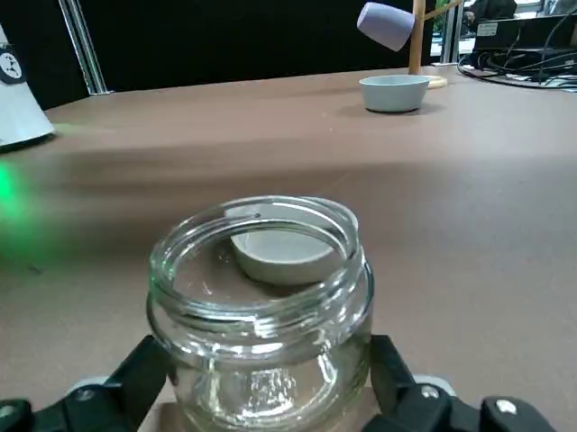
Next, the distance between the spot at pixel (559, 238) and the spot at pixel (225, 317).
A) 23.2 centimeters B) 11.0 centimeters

A

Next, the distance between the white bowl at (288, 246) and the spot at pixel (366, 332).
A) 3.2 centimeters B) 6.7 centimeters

B

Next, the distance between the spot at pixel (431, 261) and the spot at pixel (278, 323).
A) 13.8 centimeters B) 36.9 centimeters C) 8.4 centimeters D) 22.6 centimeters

A

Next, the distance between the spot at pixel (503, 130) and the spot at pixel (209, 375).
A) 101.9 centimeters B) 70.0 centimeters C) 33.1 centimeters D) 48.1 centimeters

D

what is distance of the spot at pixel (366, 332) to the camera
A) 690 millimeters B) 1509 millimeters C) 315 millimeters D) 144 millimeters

D

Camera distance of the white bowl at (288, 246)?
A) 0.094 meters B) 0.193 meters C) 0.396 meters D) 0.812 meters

B

